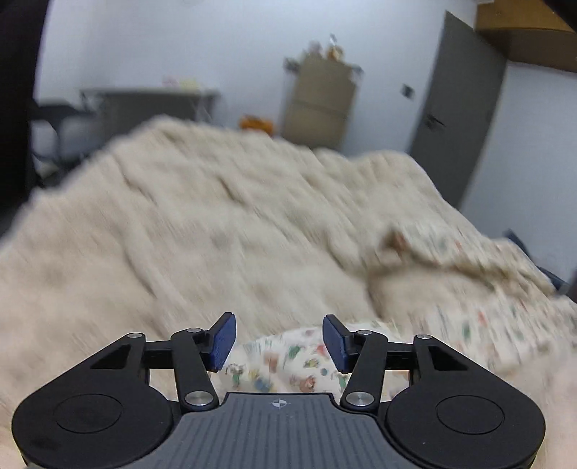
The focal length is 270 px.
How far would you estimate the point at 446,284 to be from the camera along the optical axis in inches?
13.51

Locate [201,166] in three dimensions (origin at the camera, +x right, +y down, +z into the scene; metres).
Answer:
(-0.194, -0.218, 0.626)

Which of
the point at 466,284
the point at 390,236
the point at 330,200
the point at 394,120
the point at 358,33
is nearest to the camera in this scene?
the point at 466,284

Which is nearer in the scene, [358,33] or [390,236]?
[390,236]

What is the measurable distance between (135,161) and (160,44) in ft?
5.725

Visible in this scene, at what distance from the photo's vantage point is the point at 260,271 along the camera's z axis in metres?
0.428

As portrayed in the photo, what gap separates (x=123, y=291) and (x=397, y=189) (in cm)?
70.5

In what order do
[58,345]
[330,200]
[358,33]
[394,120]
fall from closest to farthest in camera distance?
[58,345], [330,200], [358,33], [394,120]

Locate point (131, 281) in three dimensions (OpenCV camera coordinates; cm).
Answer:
(-21.1, 4.1, 34.0)

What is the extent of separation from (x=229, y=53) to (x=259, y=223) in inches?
69.24

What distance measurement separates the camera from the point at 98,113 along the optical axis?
1.473 metres

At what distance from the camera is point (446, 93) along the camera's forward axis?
1536 millimetres

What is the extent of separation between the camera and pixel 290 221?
0.567 meters

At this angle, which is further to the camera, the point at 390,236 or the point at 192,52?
the point at 192,52

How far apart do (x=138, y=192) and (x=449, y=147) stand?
7.458 ft

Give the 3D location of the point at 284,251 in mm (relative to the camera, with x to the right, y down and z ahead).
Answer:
(9, -3, 480)

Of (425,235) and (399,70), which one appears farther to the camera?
(399,70)

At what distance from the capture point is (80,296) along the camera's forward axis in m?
0.282

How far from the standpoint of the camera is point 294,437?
0.048 m

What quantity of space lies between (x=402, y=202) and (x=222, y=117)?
1.654 m

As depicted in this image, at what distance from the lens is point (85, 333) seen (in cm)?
25.1

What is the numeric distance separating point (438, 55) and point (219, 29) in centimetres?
169.1

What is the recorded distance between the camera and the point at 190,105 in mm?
1553
